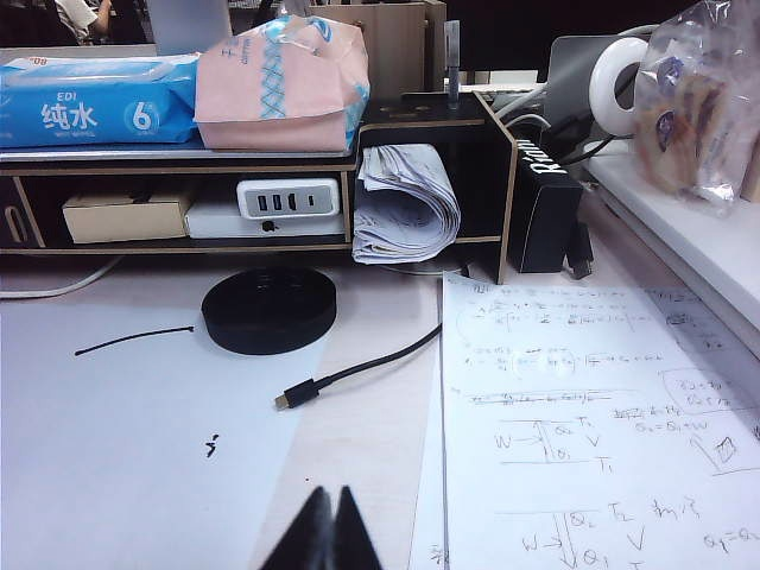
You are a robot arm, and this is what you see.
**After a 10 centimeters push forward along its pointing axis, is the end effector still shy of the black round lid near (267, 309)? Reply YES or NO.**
YES

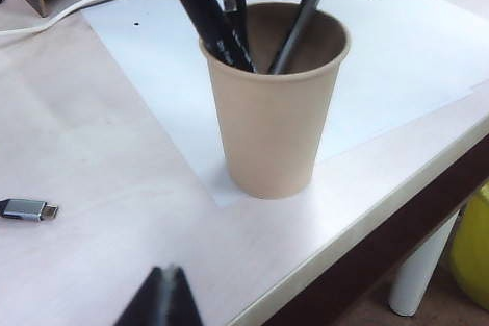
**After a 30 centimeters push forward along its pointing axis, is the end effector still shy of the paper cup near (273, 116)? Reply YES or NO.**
NO

